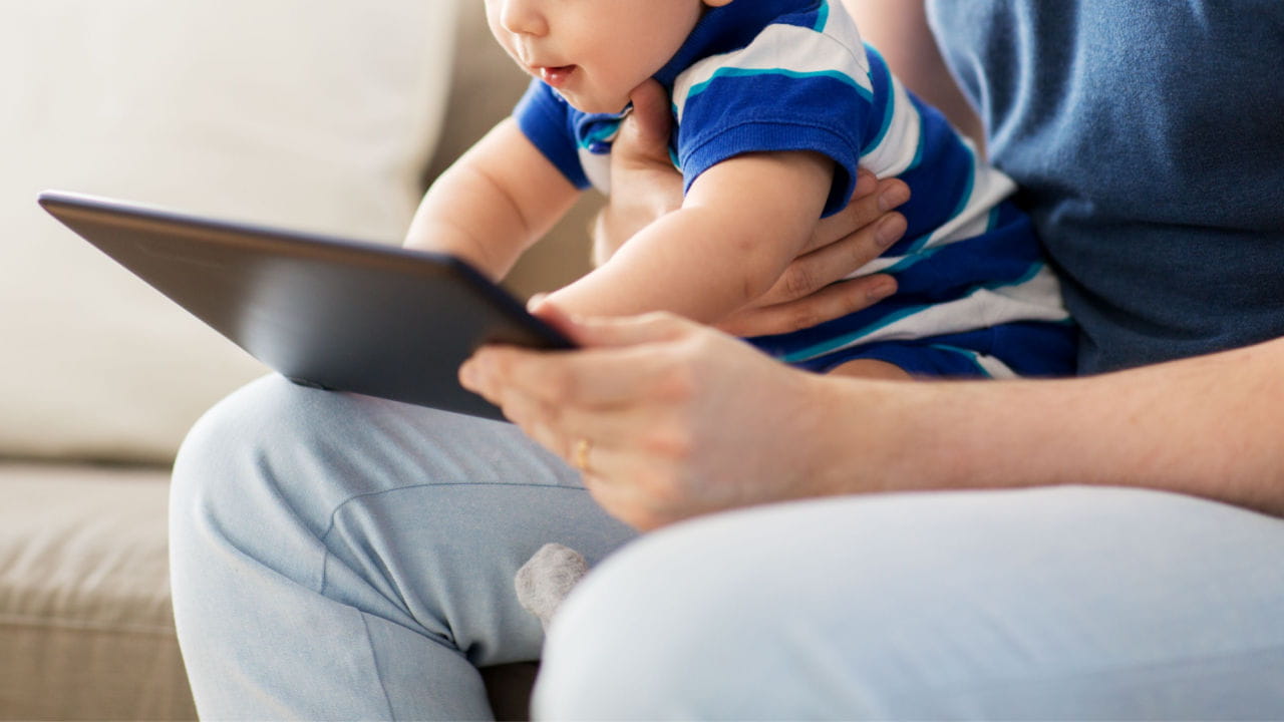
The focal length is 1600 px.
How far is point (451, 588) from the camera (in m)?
0.813
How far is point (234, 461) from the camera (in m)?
0.791
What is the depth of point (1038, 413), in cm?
66.9
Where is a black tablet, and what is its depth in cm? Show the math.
Position in the image: (317, 300)
Endpoints: (40, 204), (568, 346)
Size in pixels = √((568 − 40)² + (346 − 204)²) = 547 px
Physical size ≈ 22.0 cm
Depth = focal length × physical size ÷ size in pixels = 1600 × 22.0 ÷ 547 = 64.4 cm
